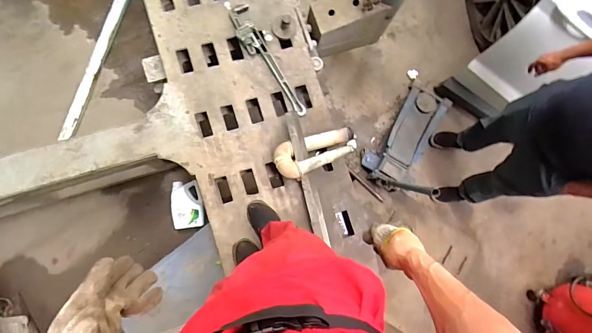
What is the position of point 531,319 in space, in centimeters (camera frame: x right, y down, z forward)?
(146.0, 95.0, 210.0)

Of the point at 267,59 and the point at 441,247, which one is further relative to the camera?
the point at 441,247

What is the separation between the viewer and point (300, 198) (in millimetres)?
1435

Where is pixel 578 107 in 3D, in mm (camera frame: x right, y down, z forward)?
(921, -191, 1124)

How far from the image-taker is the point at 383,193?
2061 mm

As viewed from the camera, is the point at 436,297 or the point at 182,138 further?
the point at 182,138

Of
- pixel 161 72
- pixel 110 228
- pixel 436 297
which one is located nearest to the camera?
pixel 436 297

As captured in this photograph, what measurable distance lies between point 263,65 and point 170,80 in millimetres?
392

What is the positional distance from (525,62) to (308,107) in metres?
0.92

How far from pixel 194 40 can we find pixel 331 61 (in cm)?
87.9

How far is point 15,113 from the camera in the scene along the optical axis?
1.85m

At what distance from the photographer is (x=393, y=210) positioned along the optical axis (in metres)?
2.03

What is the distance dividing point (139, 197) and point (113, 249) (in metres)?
0.30

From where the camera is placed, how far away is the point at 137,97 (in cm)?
191.7

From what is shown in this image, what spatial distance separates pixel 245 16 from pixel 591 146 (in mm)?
1398

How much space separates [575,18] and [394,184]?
3.334 feet

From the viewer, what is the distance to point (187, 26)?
149.4cm

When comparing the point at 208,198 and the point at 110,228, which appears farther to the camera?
the point at 110,228

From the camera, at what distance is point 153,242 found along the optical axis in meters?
1.85

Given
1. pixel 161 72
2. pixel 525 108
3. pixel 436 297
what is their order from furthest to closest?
pixel 161 72 > pixel 525 108 > pixel 436 297

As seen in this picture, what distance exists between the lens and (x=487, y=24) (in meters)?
2.00

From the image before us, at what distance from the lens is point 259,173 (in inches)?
56.54

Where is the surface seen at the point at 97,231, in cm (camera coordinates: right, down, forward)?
(-107.2, 35.2, 189.4)
